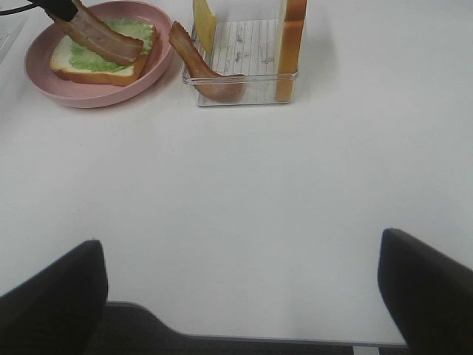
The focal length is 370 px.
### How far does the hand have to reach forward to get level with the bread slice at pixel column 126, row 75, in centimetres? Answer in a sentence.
Along the tool axis, the bread slice at pixel column 126, row 75 sits beyond the tool tip by 37.8 centimetres.

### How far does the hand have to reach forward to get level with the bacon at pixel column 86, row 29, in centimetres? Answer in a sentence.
Along the tool axis, the bacon at pixel column 86, row 29 sits beyond the tool tip by 37.5 centimetres.

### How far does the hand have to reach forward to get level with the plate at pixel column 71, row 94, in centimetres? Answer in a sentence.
Along the tool axis, the plate at pixel column 71, row 94 sits beyond the tool tip by 39.0 centimetres.

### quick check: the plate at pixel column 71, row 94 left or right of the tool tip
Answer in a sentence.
The plate at pixel column 71, row 94 is positioned to the gripper's left.

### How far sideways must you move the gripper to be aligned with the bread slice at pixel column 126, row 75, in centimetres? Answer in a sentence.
Lining my fingers up with the bread slice at pixel column 126, row 75 takes a sideways move of 13.2 centimetres left.

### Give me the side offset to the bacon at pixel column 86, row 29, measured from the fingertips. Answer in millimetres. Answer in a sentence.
The lateral move that lines the hand up with the bacon at pixel column 86, row 29 is 172 millimetres left.

